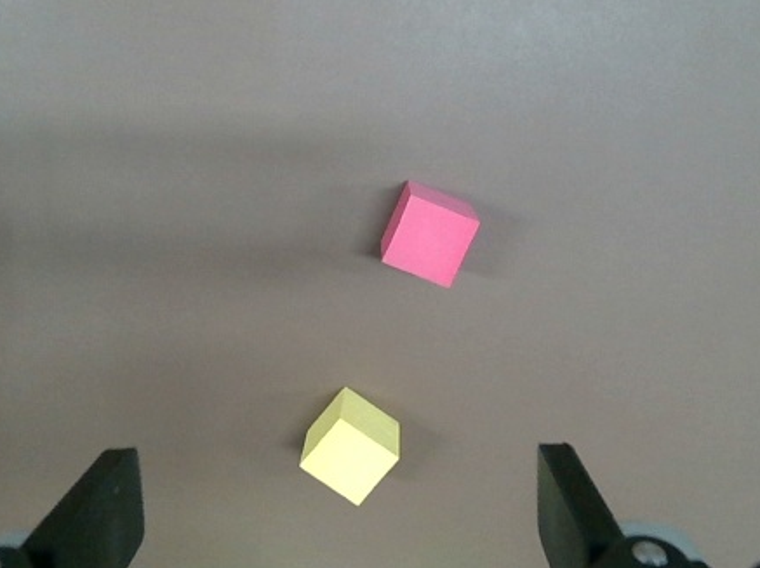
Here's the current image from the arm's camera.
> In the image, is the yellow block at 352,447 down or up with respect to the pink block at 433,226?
down
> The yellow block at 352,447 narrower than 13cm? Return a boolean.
true
